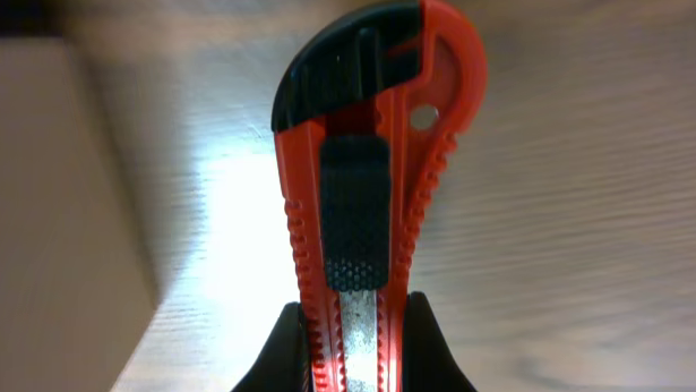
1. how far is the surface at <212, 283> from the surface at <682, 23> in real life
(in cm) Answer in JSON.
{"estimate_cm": 23.0}
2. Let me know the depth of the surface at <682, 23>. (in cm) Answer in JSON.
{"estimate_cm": 13.7}
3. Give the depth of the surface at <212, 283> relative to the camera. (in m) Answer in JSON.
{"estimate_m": 0.188}
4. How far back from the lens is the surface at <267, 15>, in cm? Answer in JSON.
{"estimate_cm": 13.3}
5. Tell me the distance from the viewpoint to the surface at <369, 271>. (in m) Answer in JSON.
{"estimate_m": 0.075}
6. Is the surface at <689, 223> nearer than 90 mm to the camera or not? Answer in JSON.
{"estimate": false}
